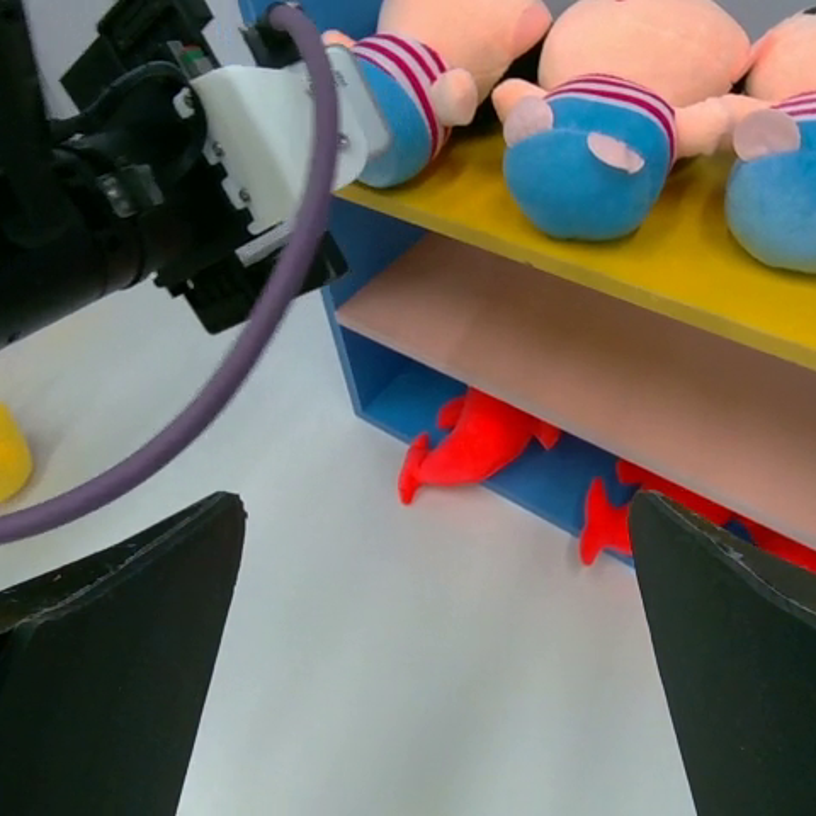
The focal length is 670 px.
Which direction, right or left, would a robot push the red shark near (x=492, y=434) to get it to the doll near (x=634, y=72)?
Right

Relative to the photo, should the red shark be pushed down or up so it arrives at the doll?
Up

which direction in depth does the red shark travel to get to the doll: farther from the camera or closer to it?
Closer

